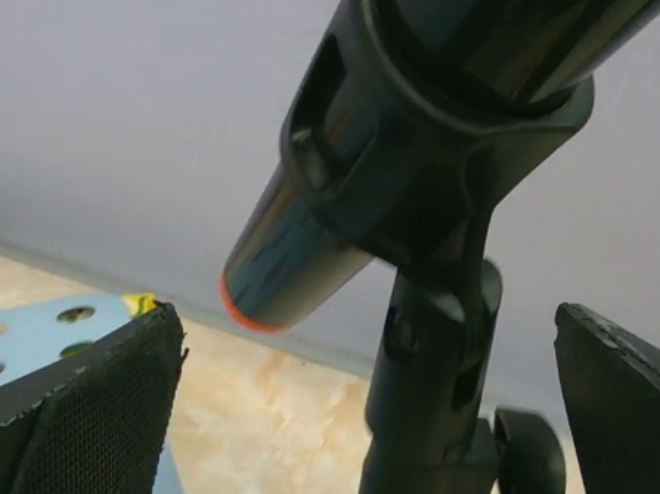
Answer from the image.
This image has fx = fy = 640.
Input: From where this photo was taken, how far away is the point at <582, 422>? (in cm) Round it. Answer in a sentence.
Output: Along the camera's viewing axis, the point at <582, 422> is 13 cm out.
Input: In the actual world, the point at <276, 8> is how far from the point at <328, 310>? (in cm) Round it. Answer in a sentence.
Output: The point at <276, 8> and the point at <328, 310> sit about 19 cm from each other.
Input: Who's closer to the camera, the point at <648, 9> or the point at <328, 310>? Answer in a sentence.
Output: From the camera's viewpoint, the closer of the point at <648, 9> and the point at <328, 310> is the point at <648, 9>.
Input: Checking: how far is the point at <369, 101> from my camera right now? (in cm) Round it. Answer in a sentence.
Output: Relative to the camera, the point at <369, 101> sits at a depth of 9 cm.
Input: What is the true 3D distance from the point at <298, 152> to the point at <369, 101>? (in cm) Round it. Answer in a sentence.
Output: The real-world distance between the point at <298, 152> and the point at <369, 101> is approximately 2 cm.
Input: Length of the straight line joining the point at <648, 9> and the point at <582, 422>? (in cm) Round it. Answer in a sentence.
Output: A straight line from the point at <648, 9> to the point at <582, 422> would be 8 cm long.
Input: Is the point at <554, 58> more in the foreground than the point at <298, 152>? (yes/no)
Output: Yes
Input: How far is the point at <276, 8> from me, looking through this camera? (in cm) Round it. Answer in a sentence.
Output: The point at <276, 8> sits 36 cm from the camera.
